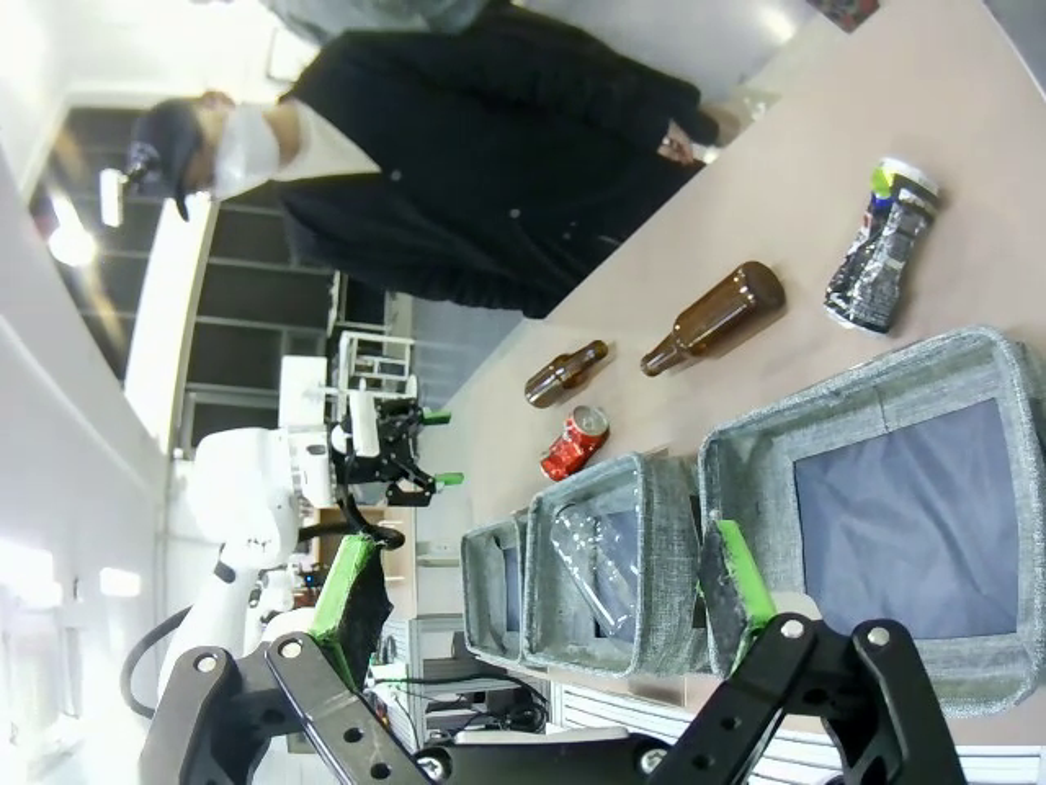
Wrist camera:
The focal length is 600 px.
### Which vertical line of a 3x3 composition grid lies closer to the brown bottle at pixel (749, 293): left or right?
Right.

### Suppose the picture is shown in a mirror. Does the brown bottle at pixel (749, 293) then appear on the left?
Yes.

